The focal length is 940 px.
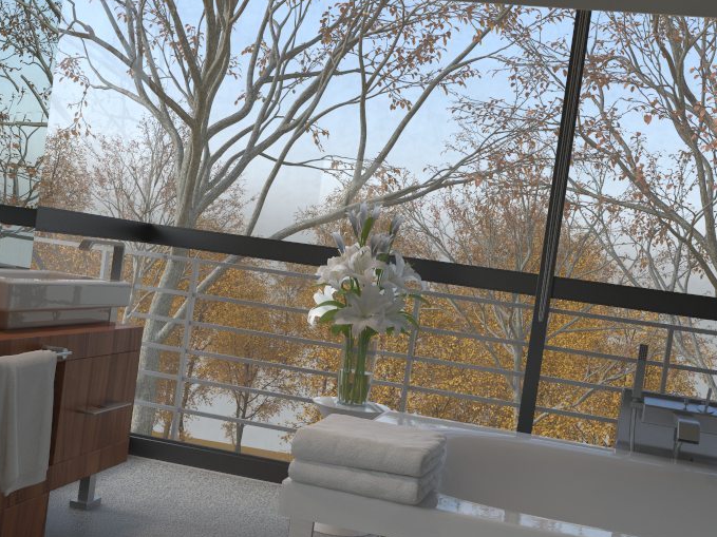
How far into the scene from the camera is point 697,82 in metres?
5.70

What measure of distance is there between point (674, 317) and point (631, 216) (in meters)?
13.2

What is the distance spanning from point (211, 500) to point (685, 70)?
3874mm

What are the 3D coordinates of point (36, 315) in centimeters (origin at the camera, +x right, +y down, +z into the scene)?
(-96, 14, 278)

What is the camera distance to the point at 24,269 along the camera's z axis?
3.17 meters

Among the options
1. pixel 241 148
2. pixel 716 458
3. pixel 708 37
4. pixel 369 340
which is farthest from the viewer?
pixel 241 148

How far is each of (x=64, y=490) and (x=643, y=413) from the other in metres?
2.19

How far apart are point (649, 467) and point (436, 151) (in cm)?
331

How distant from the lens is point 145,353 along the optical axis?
675 inches

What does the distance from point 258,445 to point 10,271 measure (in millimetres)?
3365

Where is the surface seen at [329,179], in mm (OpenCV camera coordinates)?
(-192, -592, 6278)

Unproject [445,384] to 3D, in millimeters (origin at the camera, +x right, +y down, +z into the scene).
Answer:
(4618, 6210, 49966)

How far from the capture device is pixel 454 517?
2086 mm

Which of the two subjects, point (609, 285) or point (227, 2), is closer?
point (609, 285)

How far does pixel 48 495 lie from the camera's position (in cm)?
277

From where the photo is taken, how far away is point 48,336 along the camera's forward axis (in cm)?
266

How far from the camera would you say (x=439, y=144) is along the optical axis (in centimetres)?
605

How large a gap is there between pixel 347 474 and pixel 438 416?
5606 cm

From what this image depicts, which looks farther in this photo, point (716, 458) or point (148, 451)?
point (148, 451)

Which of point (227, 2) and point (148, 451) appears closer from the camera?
point (148, 451)

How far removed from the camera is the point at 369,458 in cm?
211

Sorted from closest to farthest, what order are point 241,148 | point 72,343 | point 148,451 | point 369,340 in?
point 72,343, point 369,340, point 148,451, point 241,148

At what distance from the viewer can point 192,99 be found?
756 inches
